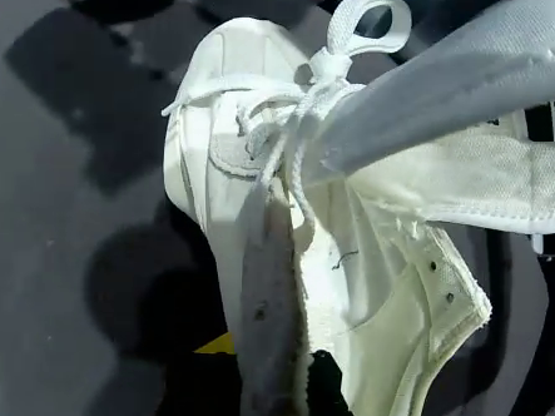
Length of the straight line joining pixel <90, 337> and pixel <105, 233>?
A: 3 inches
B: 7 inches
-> A: 3 inches
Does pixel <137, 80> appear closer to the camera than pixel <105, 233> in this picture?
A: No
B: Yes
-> A: No
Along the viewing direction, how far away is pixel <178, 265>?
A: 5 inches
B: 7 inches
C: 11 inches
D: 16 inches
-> B: 7 inches
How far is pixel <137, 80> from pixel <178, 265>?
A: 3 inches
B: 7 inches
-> B: 7 inches
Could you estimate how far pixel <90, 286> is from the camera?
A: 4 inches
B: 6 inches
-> B: 6 inches
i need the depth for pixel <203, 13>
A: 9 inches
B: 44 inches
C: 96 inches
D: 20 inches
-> A: 9 inches
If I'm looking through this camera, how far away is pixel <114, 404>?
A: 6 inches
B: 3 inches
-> A: 6 inches
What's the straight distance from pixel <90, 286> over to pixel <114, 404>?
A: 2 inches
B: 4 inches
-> B: 4 inches
